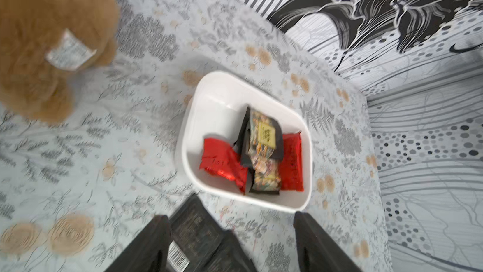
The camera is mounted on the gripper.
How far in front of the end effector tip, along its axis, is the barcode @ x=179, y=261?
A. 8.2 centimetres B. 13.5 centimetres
A
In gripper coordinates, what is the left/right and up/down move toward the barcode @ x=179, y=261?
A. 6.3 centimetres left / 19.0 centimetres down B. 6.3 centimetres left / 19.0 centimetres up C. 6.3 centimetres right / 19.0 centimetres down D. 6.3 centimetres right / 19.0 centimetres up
A
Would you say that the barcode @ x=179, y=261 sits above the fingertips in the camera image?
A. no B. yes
A
